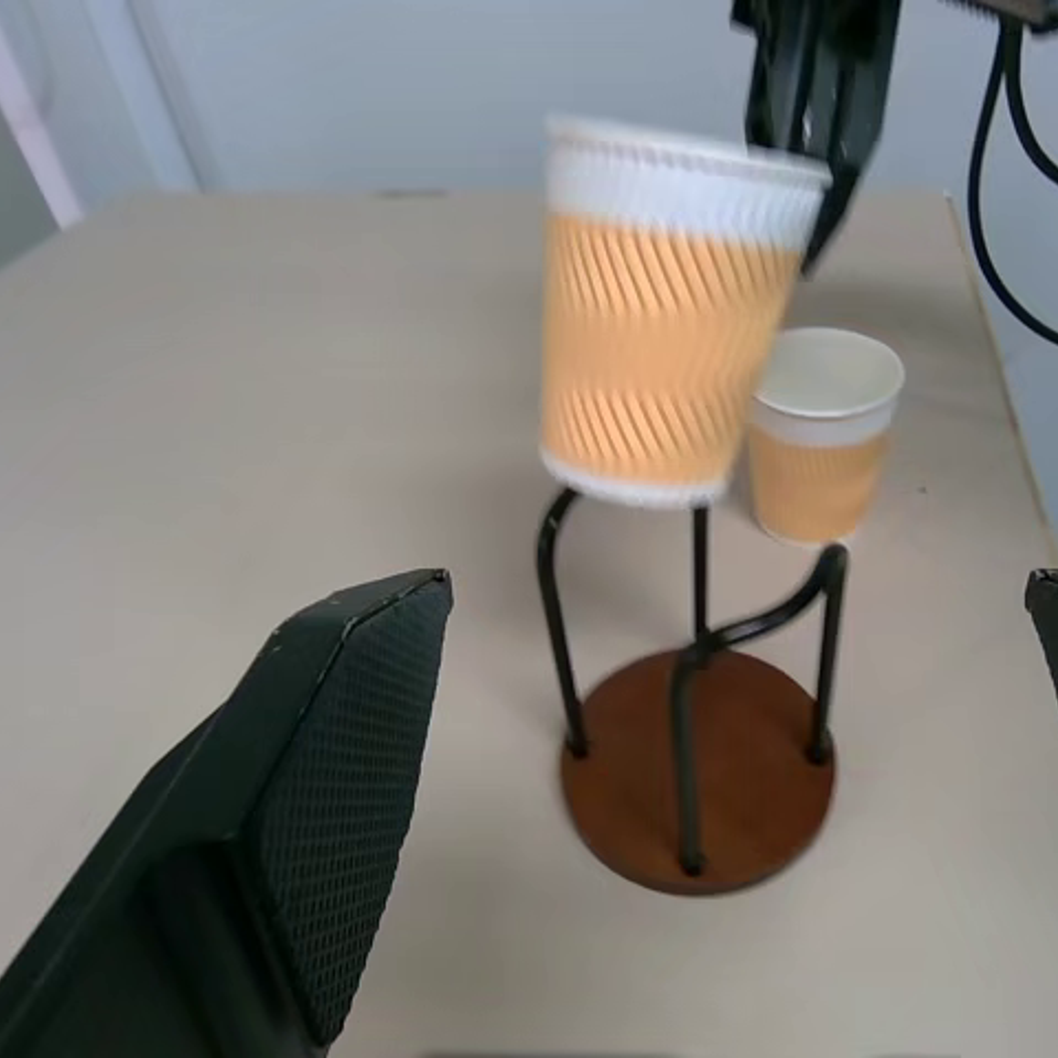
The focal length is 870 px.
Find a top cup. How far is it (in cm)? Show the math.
Position in the image: (675, 232)
Edge pixels: (627, 501), (691, 140)
Span in pixels = sqrt((691 - 627)^2 + (501 - 140)^2) = 367 px
Physical span: about 9.6 cm
Distance = focal length * physical span / span in pixels = 870 * 9.6 / 367 = 22.8 cm
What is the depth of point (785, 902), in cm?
29.1
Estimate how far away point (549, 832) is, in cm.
31.3
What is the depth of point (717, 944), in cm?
28.2
